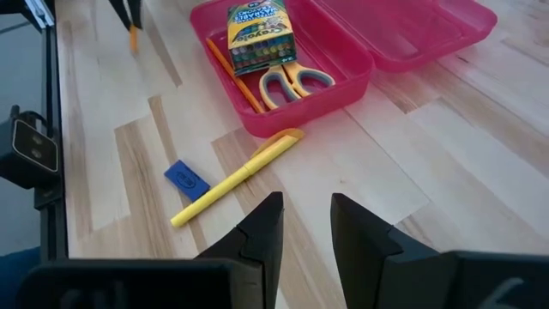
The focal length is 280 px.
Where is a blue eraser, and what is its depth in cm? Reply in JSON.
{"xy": [186, 178], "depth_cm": 24.6}
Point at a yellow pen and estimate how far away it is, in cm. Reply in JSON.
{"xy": [236, 175], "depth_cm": 24.0}
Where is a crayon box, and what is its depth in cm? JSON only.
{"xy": [260, 34], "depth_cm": 29.5}
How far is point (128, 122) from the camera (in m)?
0.307
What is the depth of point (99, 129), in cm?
30.7
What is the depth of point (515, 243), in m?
0.191
